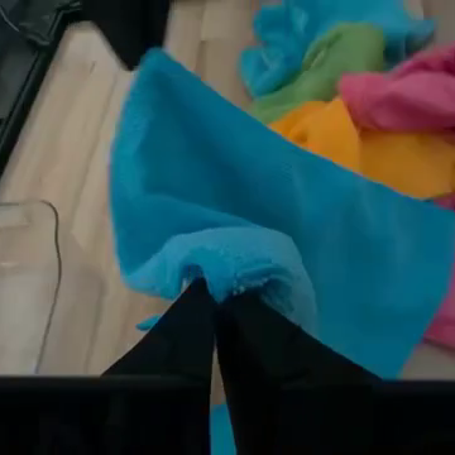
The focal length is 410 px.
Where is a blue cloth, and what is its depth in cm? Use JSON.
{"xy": [291, 23], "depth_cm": 51.0}
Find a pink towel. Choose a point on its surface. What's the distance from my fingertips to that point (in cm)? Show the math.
Where the fingertips would meet: at (221, 303), depth ≈ 11.0 cm
Pink towel: at (446, 95), depth ≈ 28.5 cm
Forward = object depth - fingertip depth = 28.5 - 11.0 = 17.5 cm
Right of the fingertips ≈ 17.5 cm
Down from the fingertips ≈ -11.5 cm
Distance = sqrt(forward^2 + right^2 + down^2) = sqrt(17.5^2 + 17.5^2 + (-11.5)^2) = 27.3 cm
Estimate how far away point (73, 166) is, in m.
0.512
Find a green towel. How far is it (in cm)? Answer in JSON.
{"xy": [348, 51], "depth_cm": 40.0}
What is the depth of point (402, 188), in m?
0.301
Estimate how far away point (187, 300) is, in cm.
8.9
